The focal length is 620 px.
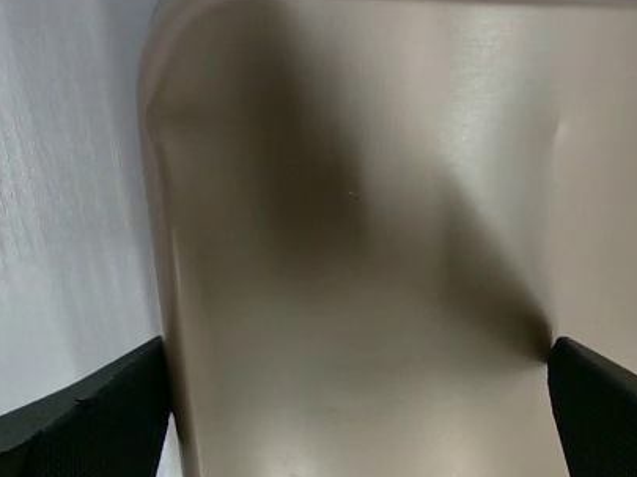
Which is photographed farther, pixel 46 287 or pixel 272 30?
pixel 46 287

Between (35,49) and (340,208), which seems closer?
(340,208)

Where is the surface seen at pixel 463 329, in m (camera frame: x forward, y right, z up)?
(0.135, 0.032, -0.020)

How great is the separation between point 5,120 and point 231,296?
8.2 cm

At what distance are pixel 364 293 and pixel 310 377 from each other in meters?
0.022

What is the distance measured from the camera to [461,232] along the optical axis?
0.126 metres

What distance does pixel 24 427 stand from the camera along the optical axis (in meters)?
0.096

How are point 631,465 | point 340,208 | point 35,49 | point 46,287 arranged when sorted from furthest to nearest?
1. point 46,287
2. point 35,49
3. point 340,208
4. point 631,465

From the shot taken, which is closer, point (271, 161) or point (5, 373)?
point (271, 161)

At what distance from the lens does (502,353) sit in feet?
0.460

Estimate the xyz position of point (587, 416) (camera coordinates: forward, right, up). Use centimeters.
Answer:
(11.9, 5.5, -3.6)

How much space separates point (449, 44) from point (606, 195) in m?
0.051

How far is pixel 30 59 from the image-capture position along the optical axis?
156mm

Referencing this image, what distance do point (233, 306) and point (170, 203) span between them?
0.023 metres

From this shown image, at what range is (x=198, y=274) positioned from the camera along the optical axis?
117 mm

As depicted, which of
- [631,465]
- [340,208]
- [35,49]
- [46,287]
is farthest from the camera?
[46,287]

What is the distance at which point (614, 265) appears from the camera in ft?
0.452

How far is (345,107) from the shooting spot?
11.1 centimetres

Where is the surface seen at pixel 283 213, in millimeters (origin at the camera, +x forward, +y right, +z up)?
(117, -6, 5)

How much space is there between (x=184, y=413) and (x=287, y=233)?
0.148 feet

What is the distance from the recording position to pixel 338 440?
139 mm

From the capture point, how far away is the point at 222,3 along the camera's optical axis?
10.2cm
